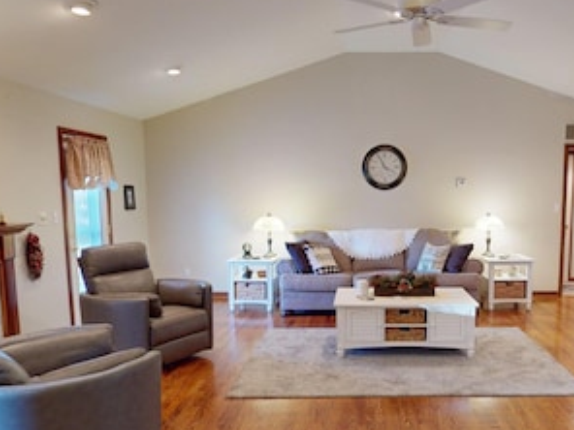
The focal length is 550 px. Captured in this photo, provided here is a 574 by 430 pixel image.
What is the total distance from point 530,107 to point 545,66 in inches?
36.7

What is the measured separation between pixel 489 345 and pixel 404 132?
10.0 ft

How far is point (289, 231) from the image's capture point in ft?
22.7

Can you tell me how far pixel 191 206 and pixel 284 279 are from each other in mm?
1772

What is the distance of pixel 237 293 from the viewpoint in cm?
641

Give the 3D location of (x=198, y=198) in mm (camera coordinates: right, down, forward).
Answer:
(-1047, -187, 7103)

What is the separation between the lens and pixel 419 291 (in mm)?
4497

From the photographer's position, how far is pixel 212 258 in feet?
23.4

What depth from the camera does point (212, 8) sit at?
4.28 meters

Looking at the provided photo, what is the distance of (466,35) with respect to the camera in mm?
5676

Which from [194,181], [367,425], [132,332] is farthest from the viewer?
[194,181]

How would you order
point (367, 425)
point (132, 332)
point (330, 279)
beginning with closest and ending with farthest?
1. point (367, 425)
2. point (132, 332)
3. point (330, 279)

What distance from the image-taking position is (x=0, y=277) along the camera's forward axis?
176 inches

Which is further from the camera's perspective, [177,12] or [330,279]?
[330,279]

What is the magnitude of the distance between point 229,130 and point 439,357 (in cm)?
393

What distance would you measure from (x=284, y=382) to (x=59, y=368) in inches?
59.5

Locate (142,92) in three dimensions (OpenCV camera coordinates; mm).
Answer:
(-1415, -1232, 5949)

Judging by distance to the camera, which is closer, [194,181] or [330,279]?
[330,279]

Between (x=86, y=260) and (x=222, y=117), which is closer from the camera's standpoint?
(x=86, y=260)

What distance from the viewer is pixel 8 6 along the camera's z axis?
3516 mm

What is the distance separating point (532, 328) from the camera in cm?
513

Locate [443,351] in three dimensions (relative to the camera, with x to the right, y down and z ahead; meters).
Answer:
(1.33, 1.16, 4.45)

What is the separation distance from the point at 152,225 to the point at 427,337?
4133 millimetres
